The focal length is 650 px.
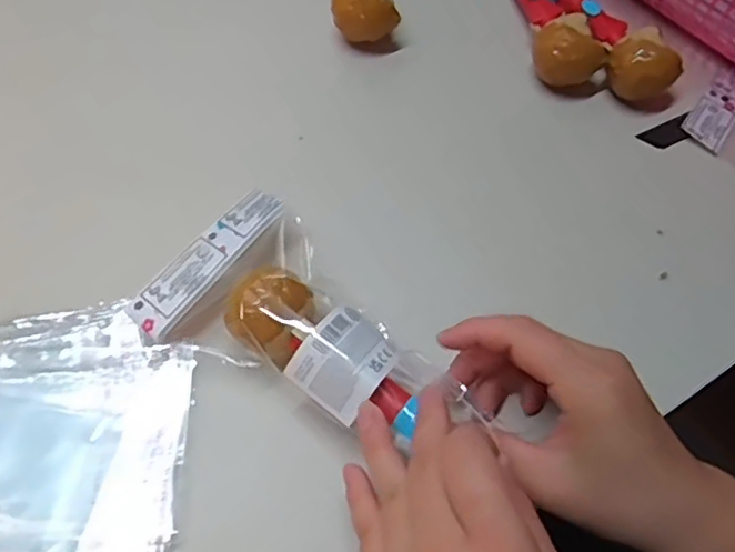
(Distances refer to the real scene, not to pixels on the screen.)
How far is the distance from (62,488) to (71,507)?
0.41 inches

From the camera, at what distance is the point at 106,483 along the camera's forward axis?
0.326m

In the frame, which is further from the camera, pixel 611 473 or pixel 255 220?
pixel 255 220

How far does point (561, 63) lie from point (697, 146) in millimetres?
109

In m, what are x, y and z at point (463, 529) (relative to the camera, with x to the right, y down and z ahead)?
(0.034, 0.088, 0.235)

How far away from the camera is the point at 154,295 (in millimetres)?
348

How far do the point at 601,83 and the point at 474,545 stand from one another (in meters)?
0.340

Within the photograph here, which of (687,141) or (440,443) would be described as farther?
(687,141)

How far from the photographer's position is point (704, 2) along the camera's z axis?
419 mm

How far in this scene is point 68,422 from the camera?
33.8 cm

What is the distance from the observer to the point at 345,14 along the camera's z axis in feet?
1.404

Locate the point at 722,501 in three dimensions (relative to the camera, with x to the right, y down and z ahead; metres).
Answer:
(0.160, 0.100, 0.297)

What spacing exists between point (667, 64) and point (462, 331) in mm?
247

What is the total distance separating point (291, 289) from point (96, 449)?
0.407ft

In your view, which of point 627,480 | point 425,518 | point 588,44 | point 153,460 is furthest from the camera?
point 588,44

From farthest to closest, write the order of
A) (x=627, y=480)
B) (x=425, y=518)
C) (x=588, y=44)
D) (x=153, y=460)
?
(x=588, y=44), (x=153, y=460), (x=627, y=480), (x=425, y=518)

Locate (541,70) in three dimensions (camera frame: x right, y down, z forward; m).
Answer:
(0.120, -0.142, 0.435)

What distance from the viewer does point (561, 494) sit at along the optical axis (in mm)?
294

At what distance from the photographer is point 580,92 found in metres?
0.454

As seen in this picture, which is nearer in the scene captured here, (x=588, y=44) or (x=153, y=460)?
(x=153, y=460)

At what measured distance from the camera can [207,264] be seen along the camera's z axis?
350 millimetres

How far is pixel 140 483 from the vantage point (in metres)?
0.326

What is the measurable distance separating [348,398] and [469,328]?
0.066m
